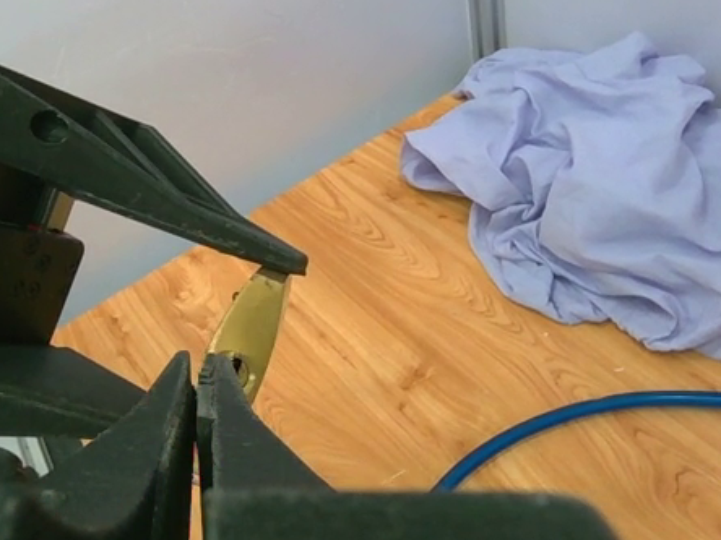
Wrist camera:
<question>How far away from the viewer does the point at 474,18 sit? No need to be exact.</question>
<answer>~940 mm</answer>
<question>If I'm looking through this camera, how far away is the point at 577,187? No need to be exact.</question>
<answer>~624 mm</answer>
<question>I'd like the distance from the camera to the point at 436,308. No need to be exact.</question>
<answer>~681 mm</answer>
